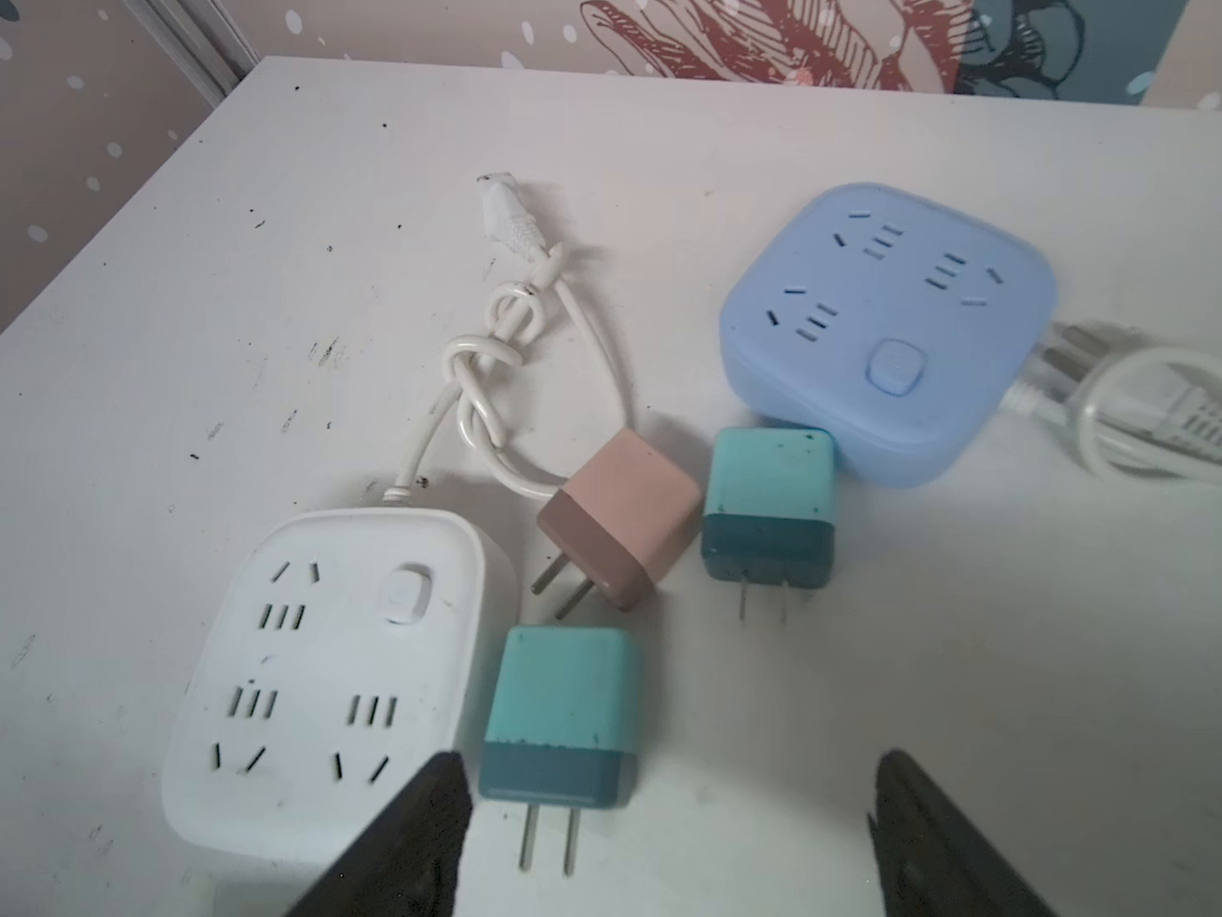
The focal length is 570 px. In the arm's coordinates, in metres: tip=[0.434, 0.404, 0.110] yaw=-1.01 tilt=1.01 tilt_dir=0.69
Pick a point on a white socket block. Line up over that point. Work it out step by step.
White socket block: pixel (333, 682)
Spot straight below the gripper: (726, 790)
Offset right in the image ≈ -0.116 m
Offset up in the image ≈ 0.028 m
Image right, in the arm's axes = (cos(yaw), sin(yaw)) = (cos(-1.01), sin(-1.01)) = (0.532, -0.847)
Image up, in the arm's axes = (-sin(yaw), cos(yaw)) = (0.847, 0.532)
Move = offset right × image right + offset up × image up = -0.116 × (0.532, -0.847) + 0.028 × (0.847, 0.532) = (-0.038, 0.113) m
Goal = tip + move = (0.434, 0.404) + (-0.038, 0.113) = (0.396, 0.517) m
Length of the move = √((-0.038)² + 0.113²) = 0.119 m
Lined up to begin with (within 0.02 m)? 0.119 ≥ 0.02, so no
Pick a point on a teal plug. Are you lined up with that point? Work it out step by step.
Teal plug: pixel (558, 718)
Spot straight below the gripper: (726, 790)
Offset right in the image ≈ -0.045 m
Offset up in the image ≈ 0.017 m
Image right, in the arm's axes = (cos(yaw), sin(yaw)) = (cos(-1.01), sin(-1.01)) = (0.532, -0.847)
Image up, in the arm's axes = (-sin(yaw), cos(yaw)) = (0.847, 0.532)
Move = offset right × image right + offset up × image up = -0.045 × (0.532, -0.847) + 0.017 × (0.847, 0.532) = (-0.010, 0.047) m
Goal = tip + move = (0.434, 0.404) + (-0.010, 0.047) = (0.424, 0.451) m
Length of the move = √((-0.010)² + 0.047²) = 0.048 m
Lined up (within 0.02 m)? 0.048 ≥ 0.02, so no
